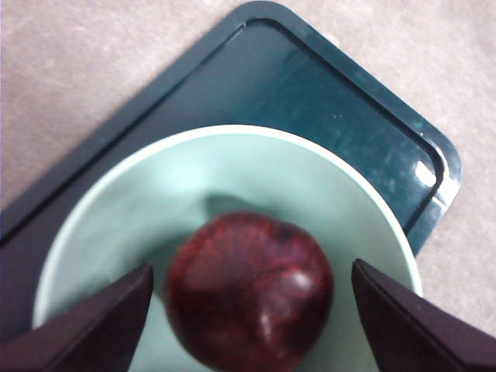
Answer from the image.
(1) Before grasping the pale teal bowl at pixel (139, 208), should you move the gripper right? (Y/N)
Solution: N
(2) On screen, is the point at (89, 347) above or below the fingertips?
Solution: below
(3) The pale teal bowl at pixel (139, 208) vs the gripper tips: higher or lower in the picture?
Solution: higher
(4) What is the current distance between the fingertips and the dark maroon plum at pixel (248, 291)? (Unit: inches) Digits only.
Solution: 0.6
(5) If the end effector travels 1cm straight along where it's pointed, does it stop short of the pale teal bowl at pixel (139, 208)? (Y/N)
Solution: Y
